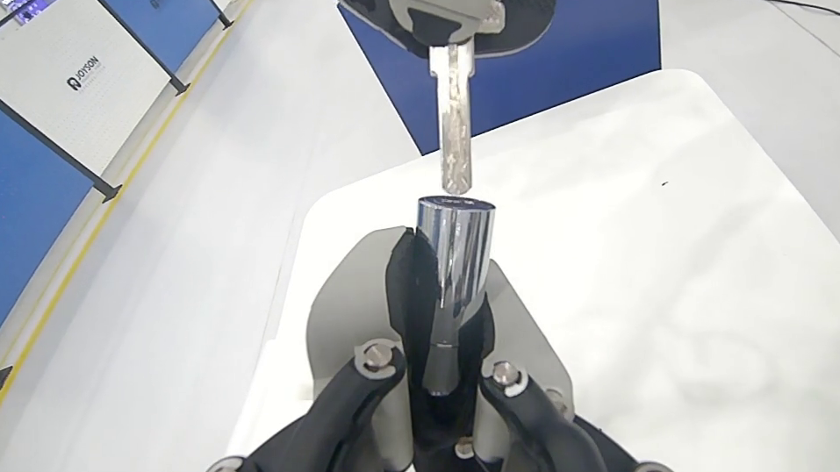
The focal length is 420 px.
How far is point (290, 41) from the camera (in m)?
3.305
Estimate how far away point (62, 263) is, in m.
2.600
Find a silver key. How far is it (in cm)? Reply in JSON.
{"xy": [453, 62], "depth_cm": 9.6}
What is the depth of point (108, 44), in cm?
323.0
